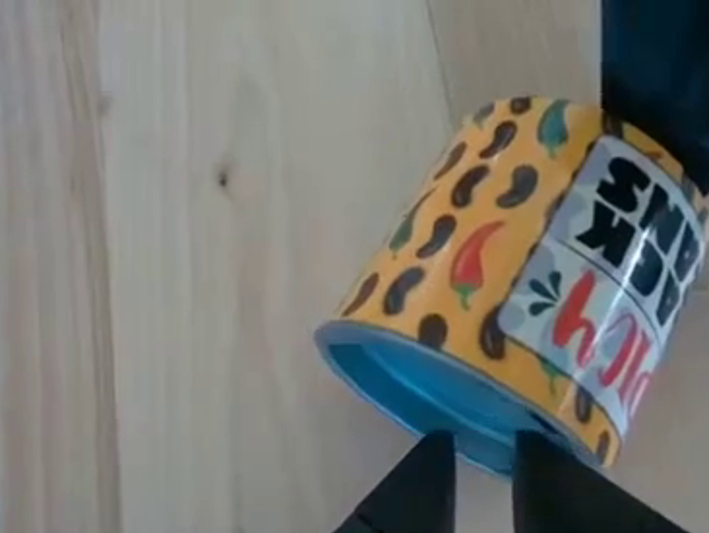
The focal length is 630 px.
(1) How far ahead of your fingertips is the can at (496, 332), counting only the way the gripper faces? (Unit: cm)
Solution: The can at (496, 332) is 0.7 cm ahead.
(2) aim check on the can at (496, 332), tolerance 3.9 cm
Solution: yes
